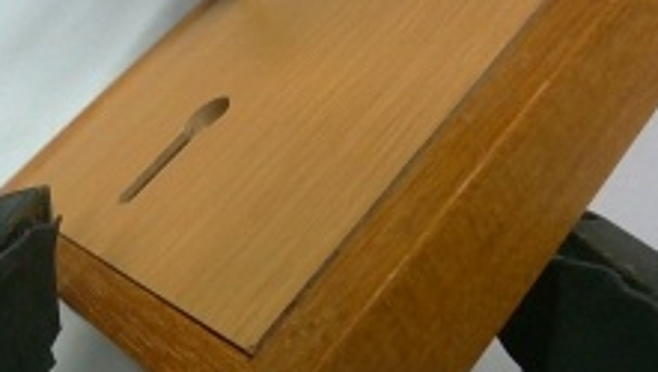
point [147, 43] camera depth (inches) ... 7.8
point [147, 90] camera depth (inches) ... 6.4
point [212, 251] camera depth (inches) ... 3.4
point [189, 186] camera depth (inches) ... 4.1
